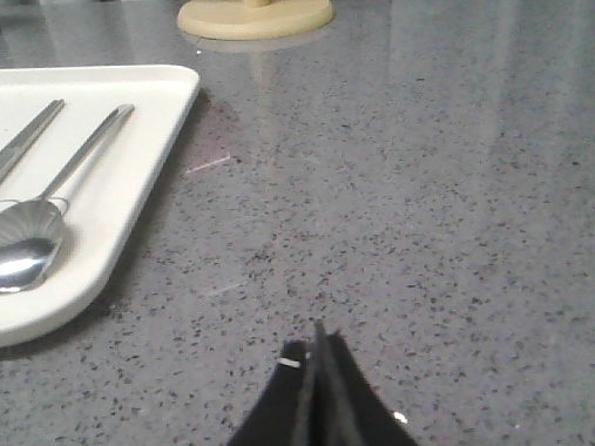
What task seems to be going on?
Possibly handling utensils from a tray
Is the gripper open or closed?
It appears closed, though the dark shape at the bottom is too blurry to be certain.
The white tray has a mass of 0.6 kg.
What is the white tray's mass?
The white tray's mass is 0.6 kg.
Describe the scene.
A white tray holding metal utensils sits at the left on a dark, speckled countertop. A round, pale yellow object is partly visible at the top, and a blurry dark shape, likely part of the gripper, is at the bottom. The rest of the counter is mostly empty.
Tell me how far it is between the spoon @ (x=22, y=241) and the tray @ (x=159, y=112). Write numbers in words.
fifteen centimetres
